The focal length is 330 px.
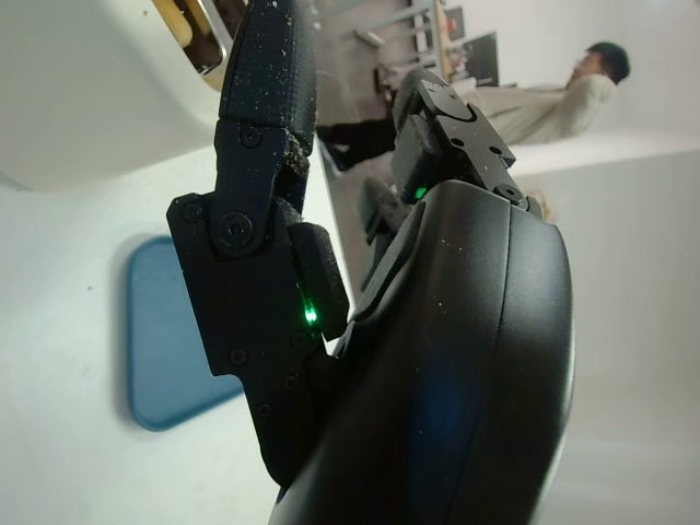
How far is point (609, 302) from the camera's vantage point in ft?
8.508

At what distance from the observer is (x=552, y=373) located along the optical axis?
2.45 inches

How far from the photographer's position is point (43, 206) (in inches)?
8.47

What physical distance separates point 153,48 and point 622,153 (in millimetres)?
3244

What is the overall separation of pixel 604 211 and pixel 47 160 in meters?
3.199

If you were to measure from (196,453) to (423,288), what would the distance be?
0.325m

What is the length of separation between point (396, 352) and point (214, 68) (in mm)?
158

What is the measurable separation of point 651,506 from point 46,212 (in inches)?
160.06

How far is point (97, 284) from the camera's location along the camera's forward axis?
240 millimetres

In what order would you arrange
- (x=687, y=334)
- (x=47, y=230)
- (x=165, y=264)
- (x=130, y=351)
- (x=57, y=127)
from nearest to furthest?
(x=57, y=127) < (x=47, y=230) < (x=130, y=351) < (x=165, y=264) < (x=687, y=334)

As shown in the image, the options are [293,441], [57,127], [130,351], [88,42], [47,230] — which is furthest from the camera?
[130,351]

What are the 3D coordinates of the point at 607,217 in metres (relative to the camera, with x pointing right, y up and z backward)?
(2.038, 0.315, -2.500)

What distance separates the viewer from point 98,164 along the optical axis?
181mm

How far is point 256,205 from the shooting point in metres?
0.076

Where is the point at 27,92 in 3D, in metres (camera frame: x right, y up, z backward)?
(-0.140, 0.074, -0.143)

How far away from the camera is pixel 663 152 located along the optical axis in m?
2.312

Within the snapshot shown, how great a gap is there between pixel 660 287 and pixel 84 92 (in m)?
3.428

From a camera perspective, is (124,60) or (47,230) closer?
(124,60)

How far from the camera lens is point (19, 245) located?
0.665ft

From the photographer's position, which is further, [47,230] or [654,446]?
[654,446]

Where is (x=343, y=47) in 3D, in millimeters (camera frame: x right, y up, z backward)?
(26, 1670, -2609)

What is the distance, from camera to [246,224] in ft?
0.249
